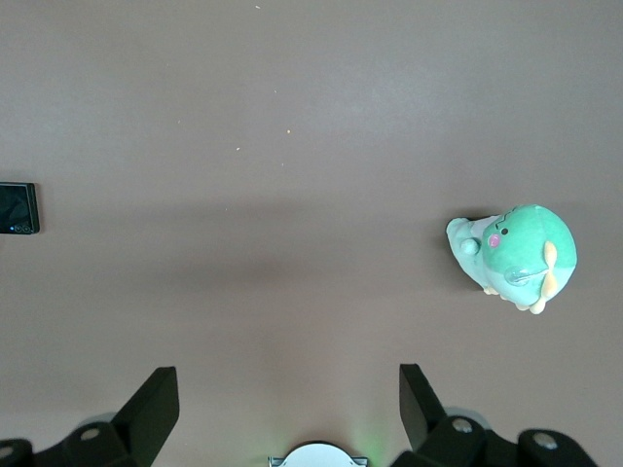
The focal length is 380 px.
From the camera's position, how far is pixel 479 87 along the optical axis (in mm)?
552

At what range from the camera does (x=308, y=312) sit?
64.2 centimetres

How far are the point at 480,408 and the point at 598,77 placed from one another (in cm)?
57.0

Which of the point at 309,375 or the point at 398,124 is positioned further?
the point at 309,375

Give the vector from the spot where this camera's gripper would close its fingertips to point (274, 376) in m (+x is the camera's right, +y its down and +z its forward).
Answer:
(-0.061, 0.193, 0.508)

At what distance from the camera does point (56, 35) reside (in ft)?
1.81

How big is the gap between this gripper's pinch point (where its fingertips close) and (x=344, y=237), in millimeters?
454

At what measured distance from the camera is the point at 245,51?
550 millimetres

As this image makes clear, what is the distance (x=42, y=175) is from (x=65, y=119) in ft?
0.33

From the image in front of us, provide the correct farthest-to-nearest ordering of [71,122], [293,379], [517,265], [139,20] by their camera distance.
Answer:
[293,379], [71,122], [139,20], [517,265]

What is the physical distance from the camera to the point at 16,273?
25.29 inches

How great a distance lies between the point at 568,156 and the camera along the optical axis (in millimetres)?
570

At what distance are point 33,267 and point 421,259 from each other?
25.80 inches

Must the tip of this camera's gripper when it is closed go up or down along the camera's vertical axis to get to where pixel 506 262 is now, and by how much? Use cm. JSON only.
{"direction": "up", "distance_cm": 2.8}

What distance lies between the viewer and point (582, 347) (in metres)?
0.64

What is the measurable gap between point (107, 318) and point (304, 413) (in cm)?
39.1

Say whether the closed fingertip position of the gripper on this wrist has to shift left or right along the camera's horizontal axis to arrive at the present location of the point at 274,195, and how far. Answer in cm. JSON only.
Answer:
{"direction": "left", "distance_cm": 5.1}

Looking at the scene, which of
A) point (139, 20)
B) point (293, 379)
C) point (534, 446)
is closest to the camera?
point (534, 446)

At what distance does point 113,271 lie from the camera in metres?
0.64

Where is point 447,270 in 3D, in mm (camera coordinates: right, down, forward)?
(219, 59, 618)

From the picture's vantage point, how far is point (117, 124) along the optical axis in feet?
1.90

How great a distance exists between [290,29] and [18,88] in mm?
427

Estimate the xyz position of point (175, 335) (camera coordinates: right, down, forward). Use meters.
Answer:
(-0.243, 0.176, 0.659)

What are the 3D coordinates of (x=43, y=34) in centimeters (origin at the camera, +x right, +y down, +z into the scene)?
(-40.1, -29.7, 55.3)

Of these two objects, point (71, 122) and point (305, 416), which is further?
point (305, 416)

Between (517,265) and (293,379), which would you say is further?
(293,379)

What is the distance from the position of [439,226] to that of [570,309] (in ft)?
0.89
